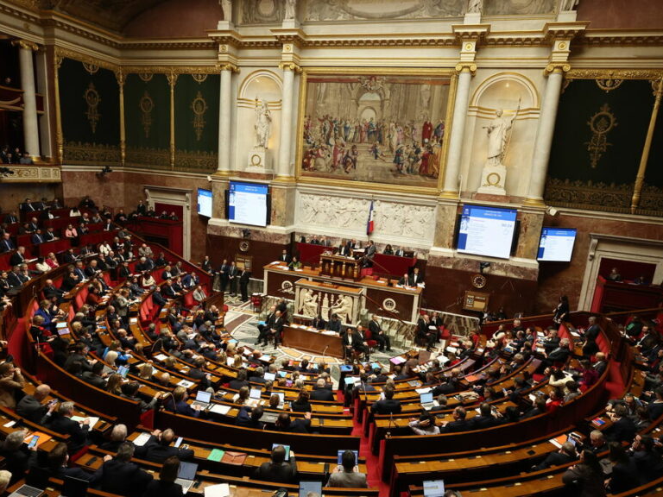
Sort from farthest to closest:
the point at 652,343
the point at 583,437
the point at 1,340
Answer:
the point at 652,343 > the point at 1,340 > the point at 583,437

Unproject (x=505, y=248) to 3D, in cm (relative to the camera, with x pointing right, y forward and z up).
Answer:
(673, 1557, 1)

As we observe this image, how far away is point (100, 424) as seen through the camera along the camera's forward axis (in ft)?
20.3

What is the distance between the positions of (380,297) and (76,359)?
34.9ft

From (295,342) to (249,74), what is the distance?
1270 cm

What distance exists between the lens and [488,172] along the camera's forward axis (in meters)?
16.3

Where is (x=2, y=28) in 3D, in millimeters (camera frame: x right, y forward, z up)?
(-12443, 15903, 8316)

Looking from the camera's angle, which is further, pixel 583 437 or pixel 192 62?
pixel 192 62

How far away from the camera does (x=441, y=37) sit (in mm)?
15992

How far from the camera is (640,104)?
47.0 feet

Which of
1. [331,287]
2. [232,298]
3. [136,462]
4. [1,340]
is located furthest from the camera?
[232,298]

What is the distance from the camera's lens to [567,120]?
15.3 m

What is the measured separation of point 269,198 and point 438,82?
8.71m

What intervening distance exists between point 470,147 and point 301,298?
365 inches

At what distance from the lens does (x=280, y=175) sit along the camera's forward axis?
18.6 metres

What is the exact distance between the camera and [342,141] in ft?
59.5

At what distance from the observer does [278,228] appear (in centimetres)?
1860

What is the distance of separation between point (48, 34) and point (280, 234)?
12.7 meters

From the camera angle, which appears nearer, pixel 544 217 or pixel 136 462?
pixel 136 462

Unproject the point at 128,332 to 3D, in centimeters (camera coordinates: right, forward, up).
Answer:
(-506, 1037, -210)

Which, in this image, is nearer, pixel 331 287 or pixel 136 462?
pixel 136 462

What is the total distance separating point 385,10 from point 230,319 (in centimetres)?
1406

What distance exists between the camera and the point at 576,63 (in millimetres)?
14867
